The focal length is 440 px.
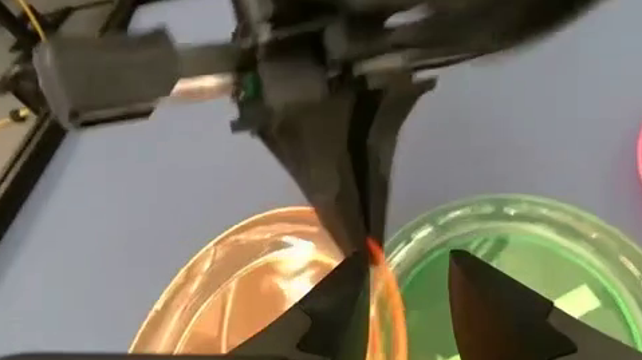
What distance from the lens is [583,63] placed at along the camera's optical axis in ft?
0.966

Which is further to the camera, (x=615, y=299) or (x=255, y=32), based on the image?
(x=615, y=299)

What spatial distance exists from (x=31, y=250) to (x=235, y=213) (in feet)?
0.563

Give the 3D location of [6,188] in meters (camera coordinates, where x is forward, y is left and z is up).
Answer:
(0.387, 0.260, -0.007)

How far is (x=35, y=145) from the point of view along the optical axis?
417 millimetres

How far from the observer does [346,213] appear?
17.1 centimetres

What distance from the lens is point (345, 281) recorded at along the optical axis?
84 mm

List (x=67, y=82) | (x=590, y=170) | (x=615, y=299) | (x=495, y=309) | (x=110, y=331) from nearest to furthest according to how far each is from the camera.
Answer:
1. (x=495, y=309)
2. (x=67, y=82)
3. (x=615, y=299)
4. (x=590, y=170)
5. (x=110, y=331)

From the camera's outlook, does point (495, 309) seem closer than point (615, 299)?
Yes

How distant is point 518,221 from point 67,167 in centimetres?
37.9

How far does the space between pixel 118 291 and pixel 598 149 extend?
12.76 inches

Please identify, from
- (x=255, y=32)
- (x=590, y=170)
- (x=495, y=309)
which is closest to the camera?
(x=495, y=309)

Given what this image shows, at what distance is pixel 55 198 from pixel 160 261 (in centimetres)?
14.4

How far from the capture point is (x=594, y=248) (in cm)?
21.4

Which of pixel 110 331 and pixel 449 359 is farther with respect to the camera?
pixel 110 331

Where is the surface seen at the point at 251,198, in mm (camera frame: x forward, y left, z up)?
(317, 49, -14)

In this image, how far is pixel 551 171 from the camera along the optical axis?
0.823 ft

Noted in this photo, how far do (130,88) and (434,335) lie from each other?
177 millimetres

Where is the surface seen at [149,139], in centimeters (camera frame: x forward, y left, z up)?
(39.7, 14.8, 3.5)

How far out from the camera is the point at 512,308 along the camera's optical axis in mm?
69

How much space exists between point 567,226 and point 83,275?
1.054 ft

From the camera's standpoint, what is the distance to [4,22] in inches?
98.04

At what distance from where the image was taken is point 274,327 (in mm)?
67
